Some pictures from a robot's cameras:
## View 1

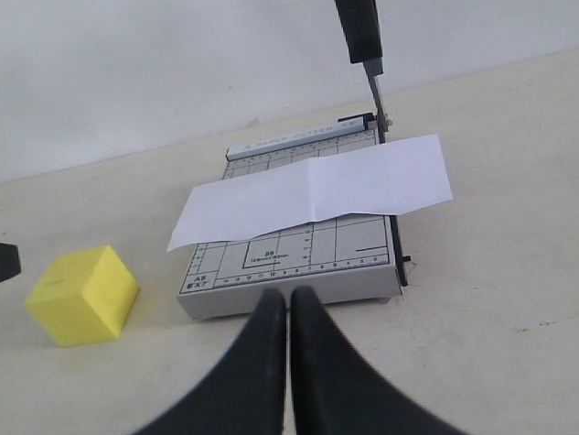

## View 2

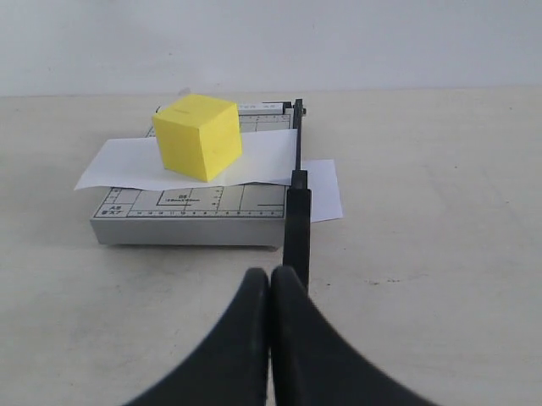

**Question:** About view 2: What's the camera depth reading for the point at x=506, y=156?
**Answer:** About 47.7 centimetres from the camera.

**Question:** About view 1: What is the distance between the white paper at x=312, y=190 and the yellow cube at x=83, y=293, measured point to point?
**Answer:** roughly 21.4 centimetres

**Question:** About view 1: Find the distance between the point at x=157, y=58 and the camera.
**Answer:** It's roughly 61.9 centimetres from the lens.

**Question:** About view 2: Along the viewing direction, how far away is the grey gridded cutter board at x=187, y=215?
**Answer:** Roughly 36.8 centimetres.

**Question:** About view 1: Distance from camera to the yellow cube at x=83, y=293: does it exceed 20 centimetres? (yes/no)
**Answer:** Yes.

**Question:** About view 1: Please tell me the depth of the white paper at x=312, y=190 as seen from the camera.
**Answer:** It's 41.8 centimetres away.

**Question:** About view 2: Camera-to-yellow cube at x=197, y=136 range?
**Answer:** 37.9 centimetres from the camera.

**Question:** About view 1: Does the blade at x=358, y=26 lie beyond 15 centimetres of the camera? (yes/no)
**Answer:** Yes.

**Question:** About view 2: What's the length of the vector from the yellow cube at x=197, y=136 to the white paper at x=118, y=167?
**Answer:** Close to 11.2 centimetres.

